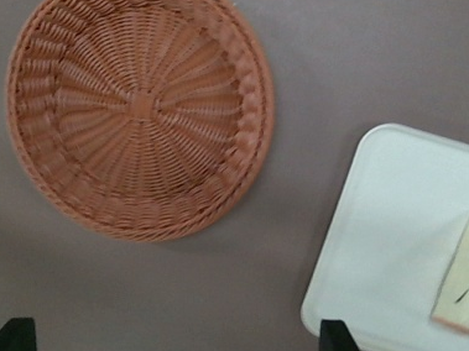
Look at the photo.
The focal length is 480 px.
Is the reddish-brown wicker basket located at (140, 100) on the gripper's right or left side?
left

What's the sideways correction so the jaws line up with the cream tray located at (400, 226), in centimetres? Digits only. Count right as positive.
+22.4

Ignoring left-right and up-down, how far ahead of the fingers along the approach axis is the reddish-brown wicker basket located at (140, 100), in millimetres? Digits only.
396

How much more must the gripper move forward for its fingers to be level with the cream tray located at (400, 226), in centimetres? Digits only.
37.6

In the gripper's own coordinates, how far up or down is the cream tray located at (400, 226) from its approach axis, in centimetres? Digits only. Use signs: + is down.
+7.5

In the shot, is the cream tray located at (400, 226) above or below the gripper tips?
above

